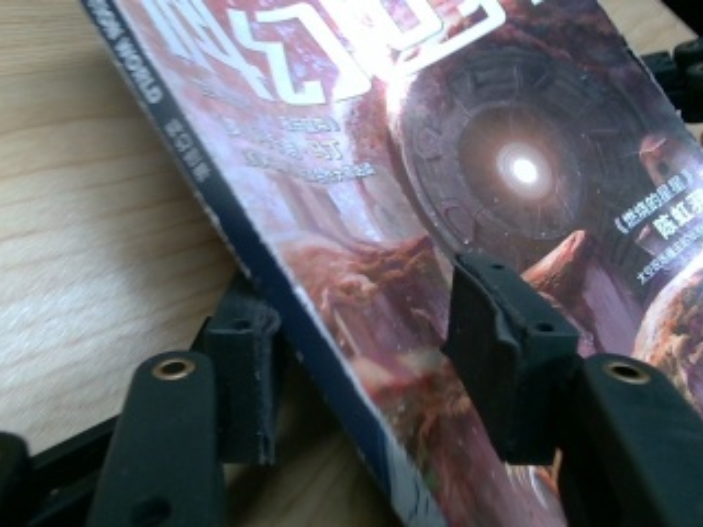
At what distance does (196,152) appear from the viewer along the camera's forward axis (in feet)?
0.27

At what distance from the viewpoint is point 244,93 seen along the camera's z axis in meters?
0.10

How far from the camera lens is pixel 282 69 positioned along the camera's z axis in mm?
118

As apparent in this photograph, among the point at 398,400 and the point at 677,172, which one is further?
the point at 677,172

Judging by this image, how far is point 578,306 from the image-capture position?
14.0 centimetres

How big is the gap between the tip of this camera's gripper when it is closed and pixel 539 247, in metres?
0.06

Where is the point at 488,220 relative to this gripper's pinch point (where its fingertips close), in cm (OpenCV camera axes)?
(3.7, -2.0, 2.8)

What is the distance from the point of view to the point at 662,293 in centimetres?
16.1

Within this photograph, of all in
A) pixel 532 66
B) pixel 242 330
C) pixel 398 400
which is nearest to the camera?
pixel 242 330

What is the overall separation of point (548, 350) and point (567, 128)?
12.2 cm

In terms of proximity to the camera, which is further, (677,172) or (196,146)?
(677,172)

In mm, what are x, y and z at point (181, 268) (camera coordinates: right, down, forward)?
(-40, 1, 109)

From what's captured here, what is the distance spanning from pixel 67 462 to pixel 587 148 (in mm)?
173

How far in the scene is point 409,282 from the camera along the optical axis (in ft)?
0.36

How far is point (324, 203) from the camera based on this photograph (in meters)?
0.11

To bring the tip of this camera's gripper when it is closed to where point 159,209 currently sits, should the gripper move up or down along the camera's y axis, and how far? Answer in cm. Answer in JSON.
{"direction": "up", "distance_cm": 2.1}

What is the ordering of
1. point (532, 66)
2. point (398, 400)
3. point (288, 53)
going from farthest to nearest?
point (532, 66), point (288, 53), point (398, 400)

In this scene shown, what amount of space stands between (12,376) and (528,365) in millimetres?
90

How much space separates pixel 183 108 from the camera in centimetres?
8.4

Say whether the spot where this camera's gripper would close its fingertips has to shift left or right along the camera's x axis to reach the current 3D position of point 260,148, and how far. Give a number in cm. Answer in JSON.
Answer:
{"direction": "left", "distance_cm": 2.2}

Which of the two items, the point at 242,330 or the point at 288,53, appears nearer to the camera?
the point at 242,330

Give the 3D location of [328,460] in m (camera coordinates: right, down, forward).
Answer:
(-0.005, 0.042, 0.102)

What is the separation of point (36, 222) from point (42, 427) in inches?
1.72

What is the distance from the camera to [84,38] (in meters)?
0.13

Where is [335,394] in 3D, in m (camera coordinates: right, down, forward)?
(-0.003, 0.022, 0.081)

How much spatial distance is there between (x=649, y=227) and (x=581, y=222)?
1.03 inches

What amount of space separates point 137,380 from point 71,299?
0.145 ft
